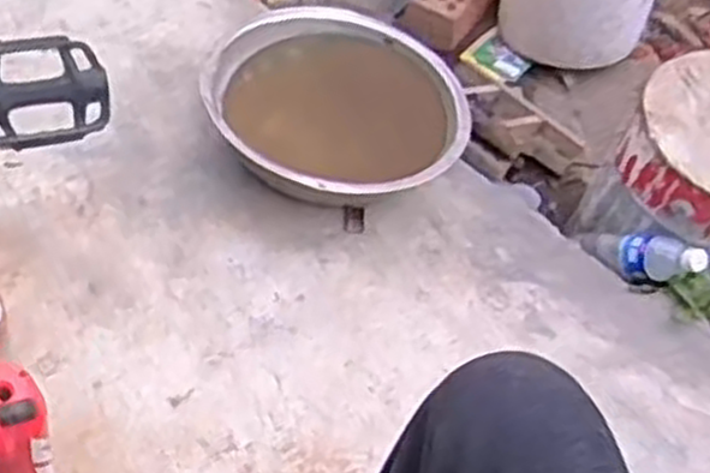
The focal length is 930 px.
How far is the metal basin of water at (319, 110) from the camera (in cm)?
133.3
